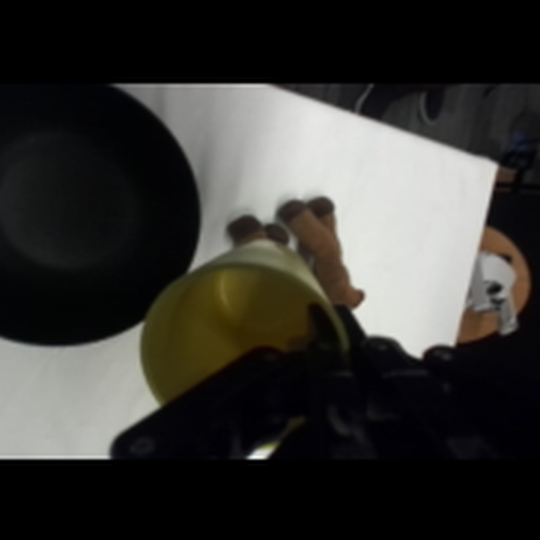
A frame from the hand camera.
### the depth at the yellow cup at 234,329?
203 mm

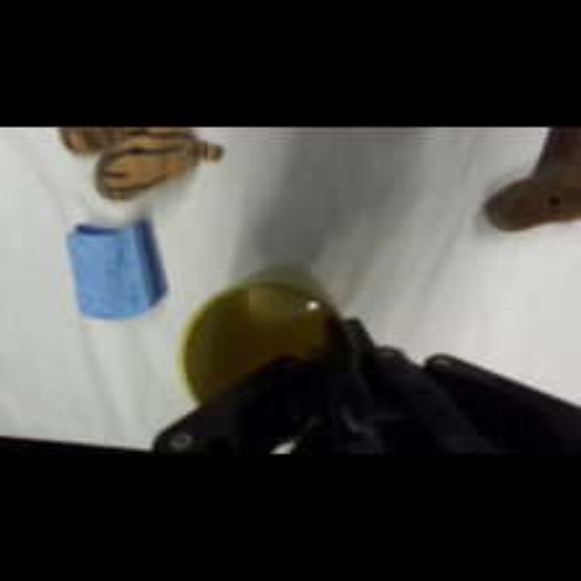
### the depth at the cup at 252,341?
200 mm

